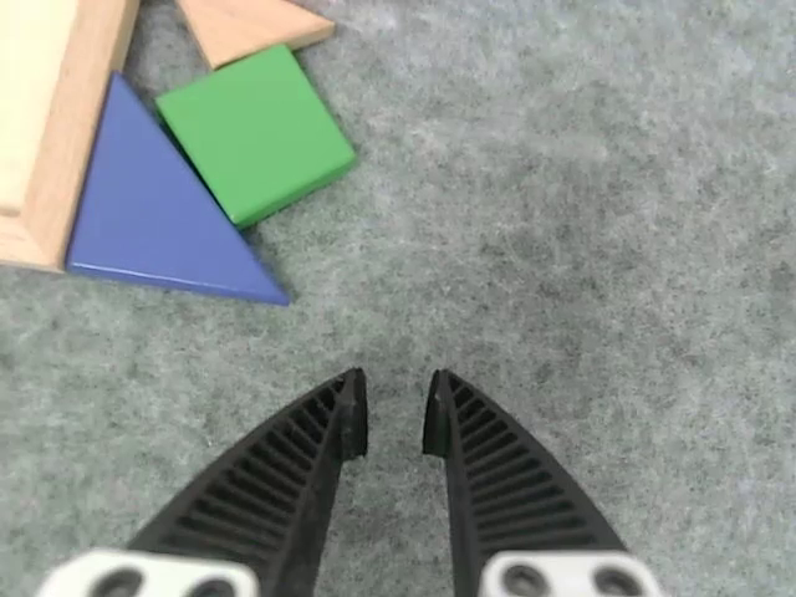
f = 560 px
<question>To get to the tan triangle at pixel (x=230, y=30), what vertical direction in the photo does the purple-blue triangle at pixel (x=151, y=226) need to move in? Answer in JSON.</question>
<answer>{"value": "up"}</answer>
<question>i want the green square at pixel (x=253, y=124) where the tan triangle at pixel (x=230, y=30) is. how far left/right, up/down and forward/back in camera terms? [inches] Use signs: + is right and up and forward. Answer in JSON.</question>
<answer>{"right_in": -0.3, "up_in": 1.0, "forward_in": 0.1}</answer>
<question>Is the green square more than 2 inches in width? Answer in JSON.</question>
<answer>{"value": false}</answer>
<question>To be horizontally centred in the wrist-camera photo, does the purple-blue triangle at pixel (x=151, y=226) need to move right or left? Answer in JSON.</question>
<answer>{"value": "right"}</answer>
